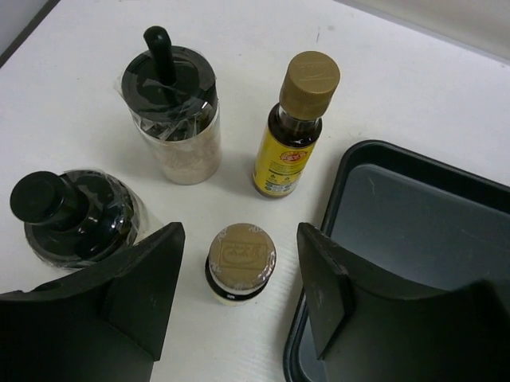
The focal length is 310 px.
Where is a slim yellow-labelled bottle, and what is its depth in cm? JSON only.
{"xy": [312, 77], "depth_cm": 16.0}
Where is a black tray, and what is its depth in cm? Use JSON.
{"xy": [427, 220], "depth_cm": 30.1}
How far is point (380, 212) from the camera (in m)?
0.301
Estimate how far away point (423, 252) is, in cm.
29.1
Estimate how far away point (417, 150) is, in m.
0.327
